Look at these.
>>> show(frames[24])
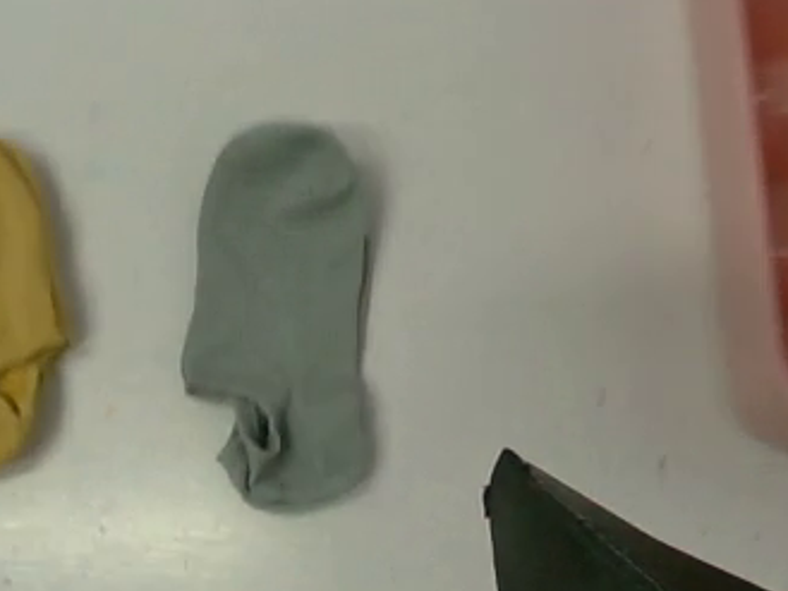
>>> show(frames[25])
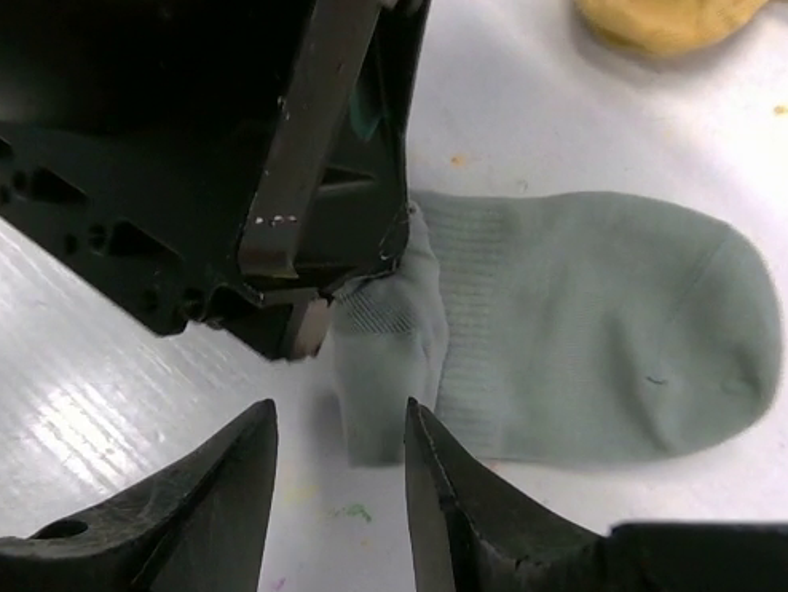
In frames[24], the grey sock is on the left.
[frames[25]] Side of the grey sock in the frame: right.
